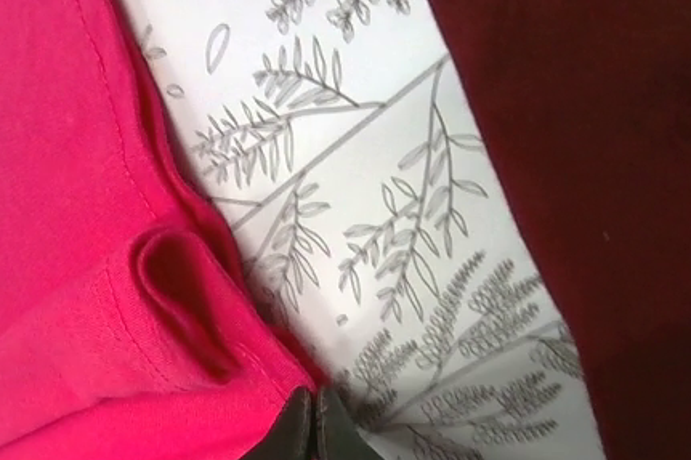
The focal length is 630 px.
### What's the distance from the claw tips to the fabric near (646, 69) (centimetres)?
9.4 centimetres

